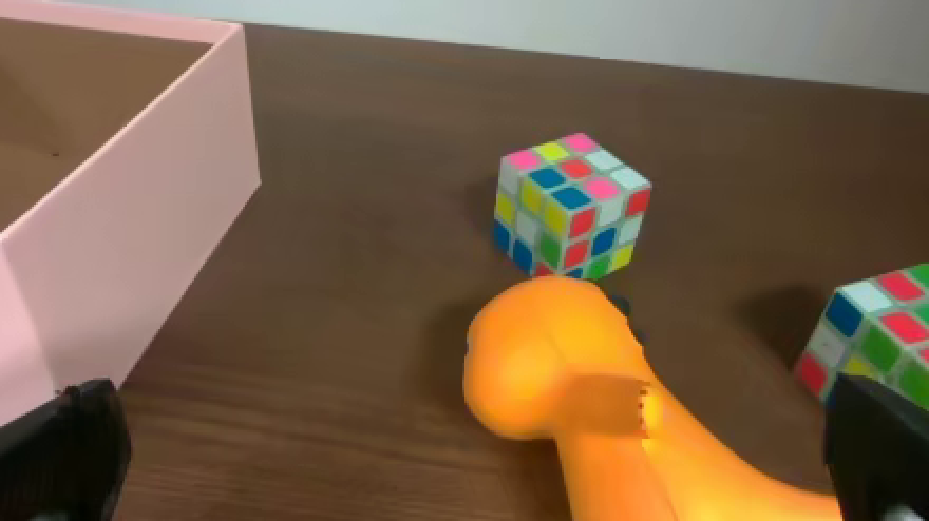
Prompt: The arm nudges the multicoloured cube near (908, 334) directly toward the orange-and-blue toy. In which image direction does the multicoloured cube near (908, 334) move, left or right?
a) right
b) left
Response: b)

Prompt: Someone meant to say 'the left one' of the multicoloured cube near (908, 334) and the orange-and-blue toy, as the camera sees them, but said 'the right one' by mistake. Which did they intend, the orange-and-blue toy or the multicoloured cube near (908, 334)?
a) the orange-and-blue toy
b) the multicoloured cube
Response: a)

